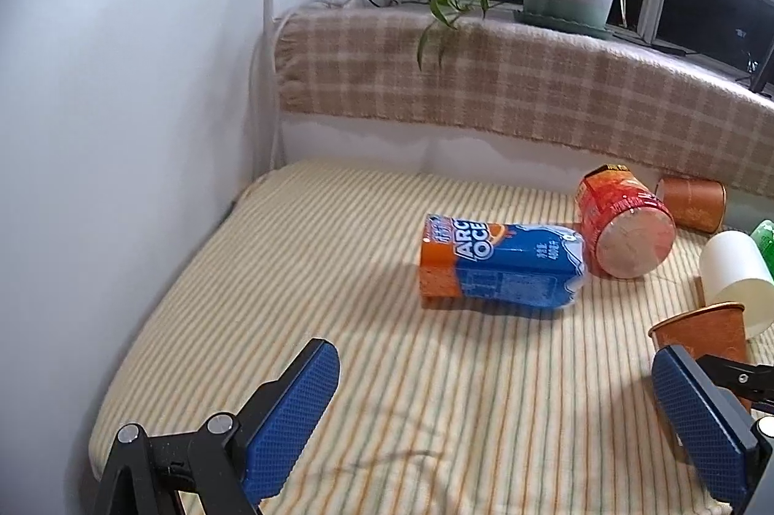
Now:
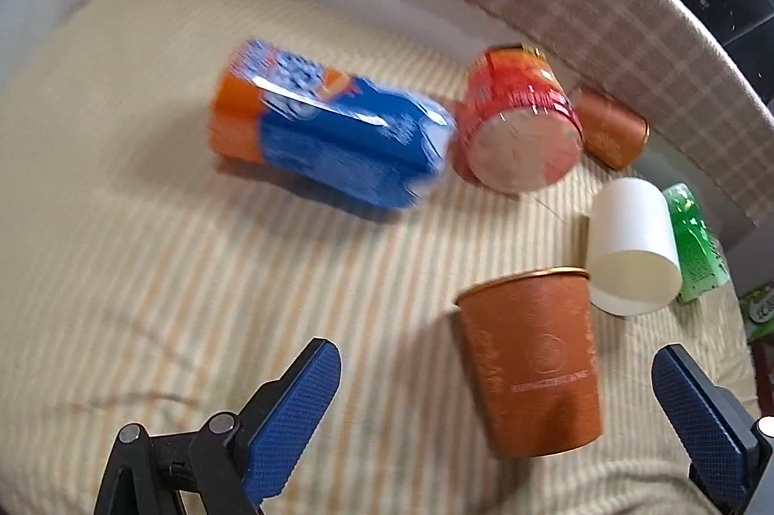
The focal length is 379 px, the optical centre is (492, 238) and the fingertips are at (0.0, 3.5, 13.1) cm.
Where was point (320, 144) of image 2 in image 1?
[501, 273]
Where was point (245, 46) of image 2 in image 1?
[429, 221]
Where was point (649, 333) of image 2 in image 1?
out of view
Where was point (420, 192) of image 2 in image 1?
[575, 290]
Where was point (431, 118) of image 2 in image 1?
[566, 238]
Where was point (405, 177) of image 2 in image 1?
[563, 281]
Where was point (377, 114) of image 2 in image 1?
[531, 245]
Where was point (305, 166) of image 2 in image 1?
[493, 290]
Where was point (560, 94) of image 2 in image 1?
[646, 192]
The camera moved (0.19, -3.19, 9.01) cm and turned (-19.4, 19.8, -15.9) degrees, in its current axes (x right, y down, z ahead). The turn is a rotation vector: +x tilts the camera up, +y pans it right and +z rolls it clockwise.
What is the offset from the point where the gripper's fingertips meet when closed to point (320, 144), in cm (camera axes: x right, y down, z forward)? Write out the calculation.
Same point in image 1: (501, 273)
Lens distortion: too large to triangulate
Estimated depth ≈ 16.2 cm
Right of the camera ≈ -8.1 cm
Down from the camera ≈ -4.4 cm
From the fingertips = (right, down, depth) - fingertips = (-8.1, -4.4, 16.2) - (0.0, 3.5, 13.1) = (-8.1, -7.9, 3.1) cm
Would the fingertips close on that exact spot? no
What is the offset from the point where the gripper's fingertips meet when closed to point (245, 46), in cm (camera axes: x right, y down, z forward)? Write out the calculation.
Same point in image 1: (429, 221)
Lens distortion: too large to triangulate
Estimated depth ≈ 13.9 cm
Right of the camera ≈ -12.1 cm
Down from the camera ≈ -9.5 cm
From the fingertips = (right, down, depth) - fingertips = (-12.1, -9.5, 13.9) - (0.0, 3.5, 13.1) = (-12.1, -13.0, 0.8) cm
Would the fingertips close on that exact spot? no
